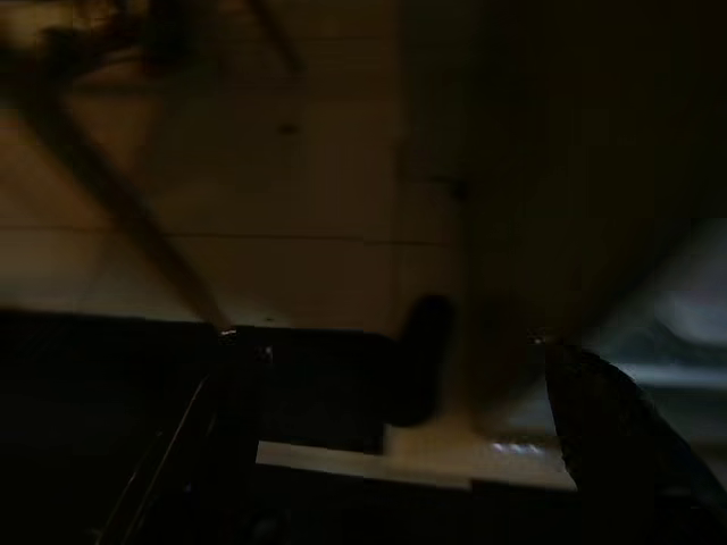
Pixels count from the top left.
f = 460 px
Order the surface at column 556, row 418 and the surface at column 150, row 485 by distance to the camera: which is closest?
A) the surface at column 556, row 418 B) the surface at column 150, row 485
B
Say the depth of the surface at column 416, row 484.
A) 60.9 centimetres B) 113.4 centimetres
A
Tell me by how much the surface at column 392, row 144 is farther from the camera than the surface at column 393, row 337.
A) 5.6 centimetres B) 17.6 centimetres C) 9.9 centimetres D) 3.2 centimetres
B
distance from camera to the surface at column 427, row 244?
A) 171.7 centimetres B) 81.3 centimetres
B
How much is the distance from the surface at column 362, row 418 to the surface at column 150, row 485?
A) 28.5 centimetres B) 42.1 centimetres C) 62.1 centimetres
C
I'd like the distance from the camera to the surface at column 362, row 418.
A) 119.5 centimetres B) 396.1 centimetres C) 217.6 centimetres D) 65.7 centimetres
D
So how far is the surface at column 392, row 144 from the surface at column 393, row 337?
A) 26.5 centimetres B) 39.2 centimetres C) 17.9 centimetres
B
